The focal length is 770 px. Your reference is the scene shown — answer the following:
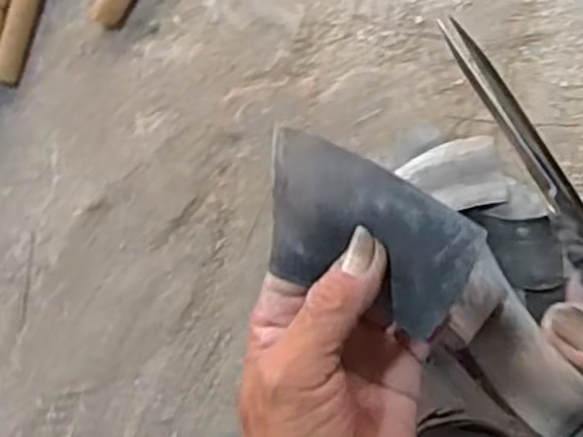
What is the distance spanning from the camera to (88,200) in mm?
792

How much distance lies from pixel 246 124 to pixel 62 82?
20.6cm

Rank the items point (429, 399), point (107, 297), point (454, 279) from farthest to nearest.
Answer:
point (107, 297) → point (429, 399) → point (454, 279)

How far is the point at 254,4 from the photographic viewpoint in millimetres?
757

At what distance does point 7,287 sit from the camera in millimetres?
821

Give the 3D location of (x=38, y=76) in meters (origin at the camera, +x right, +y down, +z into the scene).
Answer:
(-0.254, -0.146, 0.828)

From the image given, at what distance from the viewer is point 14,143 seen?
0.833 metres

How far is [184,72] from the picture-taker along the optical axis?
776 millimetres

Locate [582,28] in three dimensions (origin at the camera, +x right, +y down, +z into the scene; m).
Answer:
(0.267, -0.174, 0.676)

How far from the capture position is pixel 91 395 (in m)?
0.801

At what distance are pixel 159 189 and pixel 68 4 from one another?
0.218 metres

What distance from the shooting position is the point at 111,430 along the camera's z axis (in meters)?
0.784

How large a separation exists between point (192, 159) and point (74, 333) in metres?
0.209

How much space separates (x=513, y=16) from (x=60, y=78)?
45.7cm

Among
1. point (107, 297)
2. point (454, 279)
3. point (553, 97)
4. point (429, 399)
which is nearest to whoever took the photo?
point (454, 279)

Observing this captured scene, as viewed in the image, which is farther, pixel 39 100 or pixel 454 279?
pixel 39 100

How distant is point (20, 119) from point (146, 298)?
0.758 ft

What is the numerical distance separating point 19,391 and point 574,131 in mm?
598

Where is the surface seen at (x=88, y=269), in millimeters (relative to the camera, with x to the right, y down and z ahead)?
(-194, 49, 788)

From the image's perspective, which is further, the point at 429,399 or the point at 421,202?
the point at 429,399

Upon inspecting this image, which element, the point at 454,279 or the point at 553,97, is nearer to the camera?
the point at 454,279

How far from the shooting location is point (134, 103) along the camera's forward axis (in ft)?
2.585

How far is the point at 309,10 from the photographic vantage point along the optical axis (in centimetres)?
74.1
